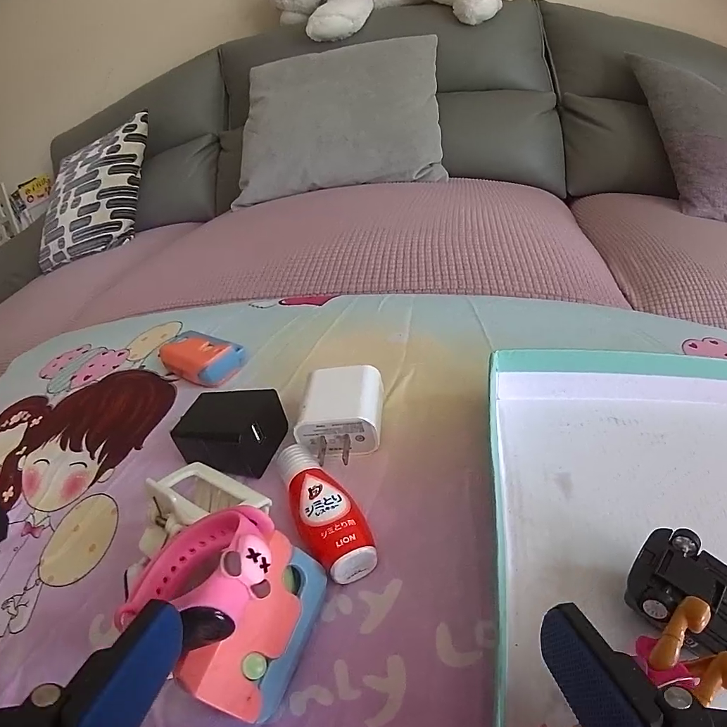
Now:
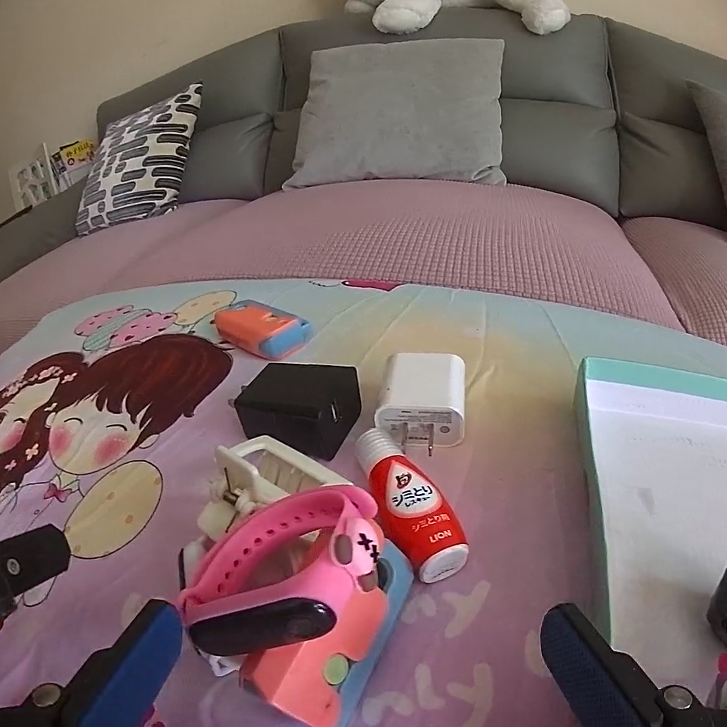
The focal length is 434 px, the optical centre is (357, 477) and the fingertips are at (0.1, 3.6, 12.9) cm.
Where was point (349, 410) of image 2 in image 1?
[274, 430]
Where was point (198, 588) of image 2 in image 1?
[132, 603]
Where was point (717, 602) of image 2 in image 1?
[631, 584]
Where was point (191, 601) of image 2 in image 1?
[125, 614]
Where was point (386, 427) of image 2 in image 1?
[305, 442]
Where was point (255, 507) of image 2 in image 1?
[180, 528]
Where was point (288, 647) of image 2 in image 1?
[205, 649]
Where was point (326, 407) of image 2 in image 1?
[247, 431]
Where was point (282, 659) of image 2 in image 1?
[202, 659]
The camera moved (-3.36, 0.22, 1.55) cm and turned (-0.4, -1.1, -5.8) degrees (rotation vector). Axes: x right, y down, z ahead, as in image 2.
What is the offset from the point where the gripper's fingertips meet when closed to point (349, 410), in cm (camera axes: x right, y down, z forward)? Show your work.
Match in image 1: (274, 430)
Lens distortion: small
With the camera's turn undone = (274, 430) rotated by (0.4, 1.1, 5.8) degrees = (288, 419)
Parallax in x = 288 - 349 = -61 px
Pixels from centre = 288 - 357 = -69 px
Depth = (focal length × move right - pixels from centre × move ahead) / parallax = (434 × (-3.36) - (-69) × 1.55) / (-61) = (-1458.24 - (-106.95)) / (-61) = -1351.29 / (-61) = 22.2 cm
Right of the camera = (x - centre x) × depth / focal length = (349 - 357) × 22.2 / 434 = -0.4 cm
Down from the camera = (y - centre y) × depth / focal length = (410 - 477) × 22.2 / 434 = -3.4 cm
Offset = (right, down, depth) - fingertips = (-0.4, -3.4, 22.2) - (0.1, 3.6, 12.9) = (-0.5, -7.0, 9.3) cm
Would closing now pinch that exact spot? no
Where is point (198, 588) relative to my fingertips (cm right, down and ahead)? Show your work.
Match in image 1: (132, 603)
Lens distortion: too large to triangulate
Estimated depth ≈ 12.4 cm
Right of the camera ≈ -4.9 cm
Down from the camera ≈ 3.4 cm
Offset = (right, down, depth) - fingertips = (-4.9, 3.4, 12.4) - (0.1, 3.6, 12.9) = (-5.0, -0.2, -0.5) cm
Would closing now pinch that exact spot? maybe
